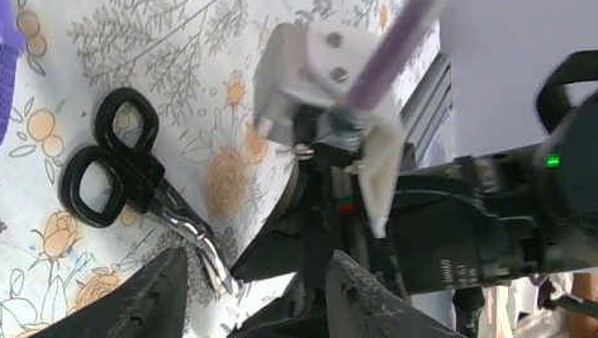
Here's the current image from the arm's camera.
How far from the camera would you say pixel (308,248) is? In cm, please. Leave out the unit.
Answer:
21.3
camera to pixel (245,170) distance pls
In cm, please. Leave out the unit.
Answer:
33.0
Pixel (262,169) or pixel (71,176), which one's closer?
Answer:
pixel (71,176)
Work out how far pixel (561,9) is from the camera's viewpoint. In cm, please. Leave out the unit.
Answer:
68.1
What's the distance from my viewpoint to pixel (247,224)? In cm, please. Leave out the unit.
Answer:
33.8
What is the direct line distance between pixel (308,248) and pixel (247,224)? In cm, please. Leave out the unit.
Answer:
13.0
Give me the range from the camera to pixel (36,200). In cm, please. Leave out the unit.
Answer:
20.1
